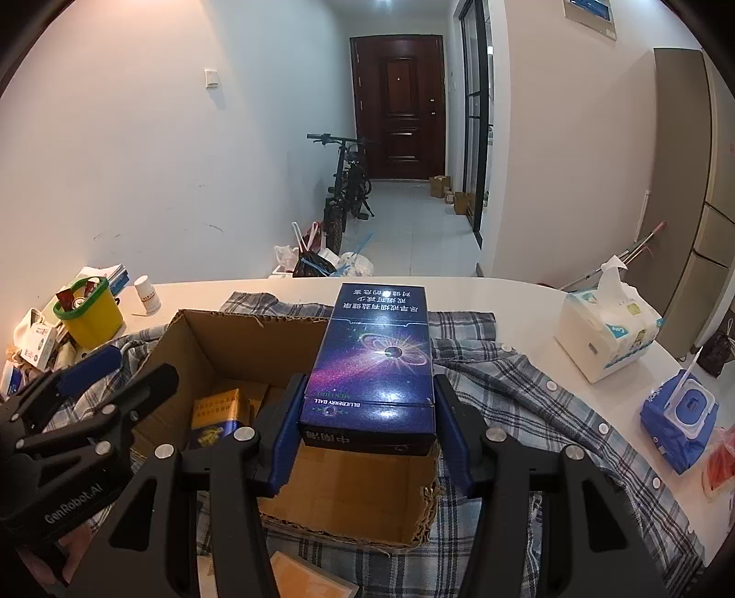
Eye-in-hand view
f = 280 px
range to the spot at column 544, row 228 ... 118.5 cm
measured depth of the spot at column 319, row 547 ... 14.4 cm
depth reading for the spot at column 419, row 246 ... 208.3 cm
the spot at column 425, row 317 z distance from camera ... 13.9 cm
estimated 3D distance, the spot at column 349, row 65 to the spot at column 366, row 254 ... 281.2 cm
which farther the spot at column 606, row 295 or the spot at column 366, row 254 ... the spot at column 366, row 254
